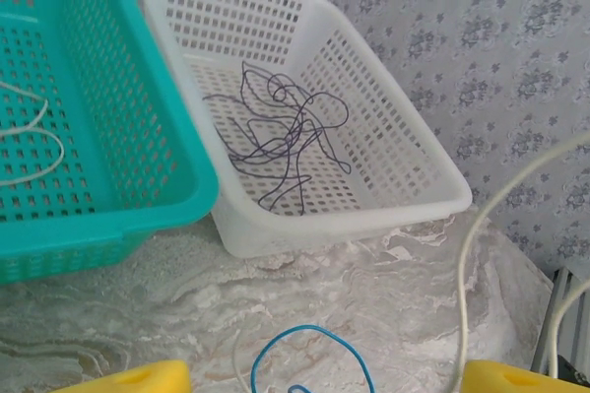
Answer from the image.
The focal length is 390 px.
Suppose the planner mirrors the frame horizontally. Which side, right or left, holds the white basket near <404, 181>?
Answer: left
For the slowest grab of the teal basket near <136, 176>, should the gripper parked at the left or right edge of the picture be used?
Answer: right
If you guide a person facing the camera toward the white basket near <404, 181> by clock directions, with 12 straight ahead, is it closer to 9 o'clock or 3 o'clock?
Answer: 9 o'clock
